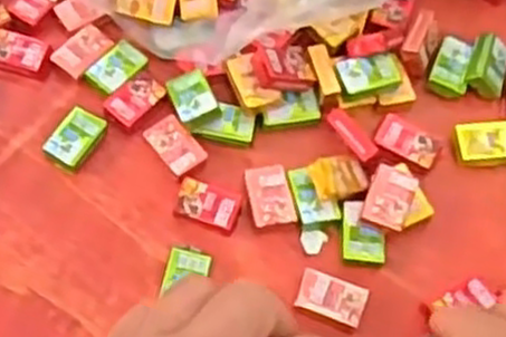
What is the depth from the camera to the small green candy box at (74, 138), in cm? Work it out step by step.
Edges: (93, 113), (55, 163)
Physical span across the view ~ 2.7 cm
Span in pixels = sqrt((93 - 55)**2 + (163 - 113)**2) = 63 px
Focal length ~ 840 px
Depth = focal length * physical span / span in pixels = 840 * 2.7 / 63 = 36.0 cm
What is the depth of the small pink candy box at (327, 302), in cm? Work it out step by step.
Edges: (299, 286), (364, 310)
Physical span across the view ~ 2.7 cm
Span in pixels = sqrt((364 - 299)**2 + (310 - 286)**2) = 69 px
Depth = focal length * physical span / span in pixels = 840 * 2.7 / 69 = 32.9 cm
